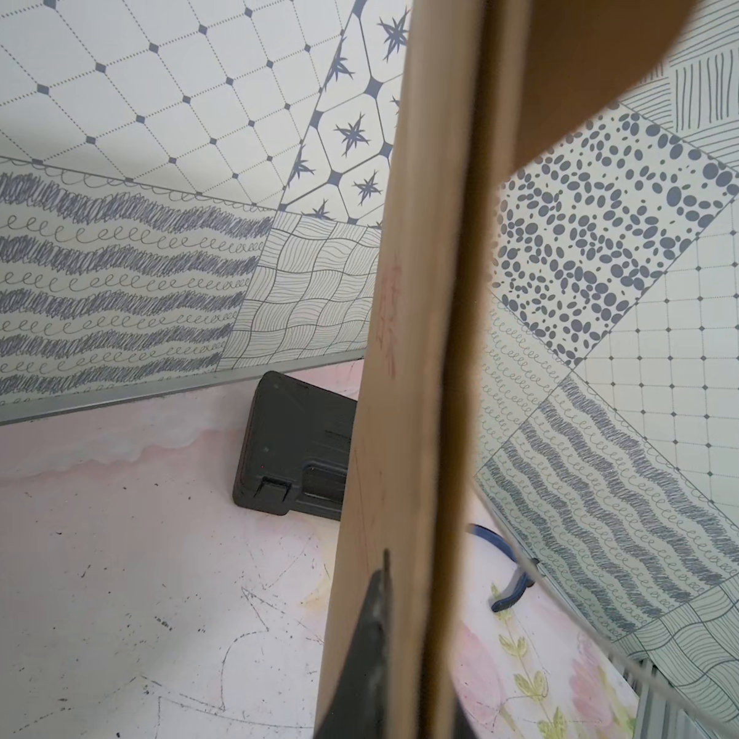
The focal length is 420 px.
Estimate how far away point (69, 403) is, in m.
0.505
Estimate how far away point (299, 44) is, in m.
0.415
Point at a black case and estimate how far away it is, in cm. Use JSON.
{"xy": [294, 457], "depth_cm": 52.3}
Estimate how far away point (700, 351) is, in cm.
60.8
